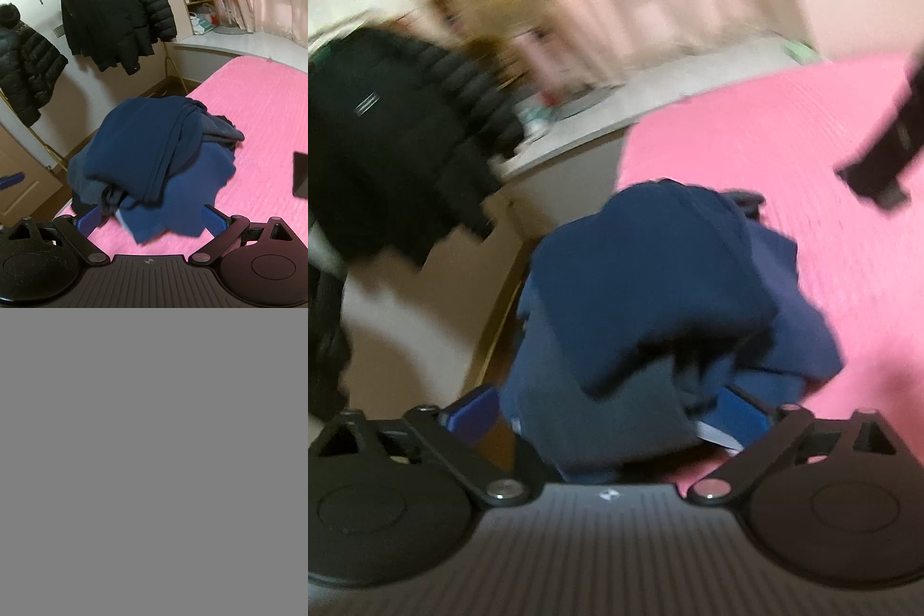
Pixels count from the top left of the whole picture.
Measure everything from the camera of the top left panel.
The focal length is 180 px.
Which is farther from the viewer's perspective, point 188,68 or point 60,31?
point 188,68

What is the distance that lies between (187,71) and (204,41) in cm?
36.9

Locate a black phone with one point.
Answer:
[303,175]

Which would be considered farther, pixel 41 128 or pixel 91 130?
pixel 91 130

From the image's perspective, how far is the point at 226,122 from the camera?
0.484 m

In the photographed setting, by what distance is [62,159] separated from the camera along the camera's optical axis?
1253 millimetres

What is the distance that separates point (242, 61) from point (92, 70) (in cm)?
108.8

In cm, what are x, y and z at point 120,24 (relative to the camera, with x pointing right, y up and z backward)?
(-15.2, 60.2, -64.4)

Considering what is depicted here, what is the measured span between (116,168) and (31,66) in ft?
2.111

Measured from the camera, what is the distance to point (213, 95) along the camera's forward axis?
2.257 ft

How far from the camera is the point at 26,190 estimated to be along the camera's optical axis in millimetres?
1124

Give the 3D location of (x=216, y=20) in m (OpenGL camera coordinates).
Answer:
(0.620, 1.339, -1.305)

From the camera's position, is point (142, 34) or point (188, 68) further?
point (188, 68)

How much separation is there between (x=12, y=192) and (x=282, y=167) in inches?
64.70

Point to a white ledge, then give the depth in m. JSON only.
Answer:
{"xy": [220, 44], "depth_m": 1.051}

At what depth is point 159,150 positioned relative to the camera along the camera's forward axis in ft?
1.139

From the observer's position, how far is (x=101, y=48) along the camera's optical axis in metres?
0.739

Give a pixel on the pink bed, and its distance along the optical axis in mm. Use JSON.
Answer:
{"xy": [267, 106], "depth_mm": 562}

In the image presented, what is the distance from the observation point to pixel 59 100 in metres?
1.186

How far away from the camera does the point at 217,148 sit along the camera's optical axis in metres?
0.426
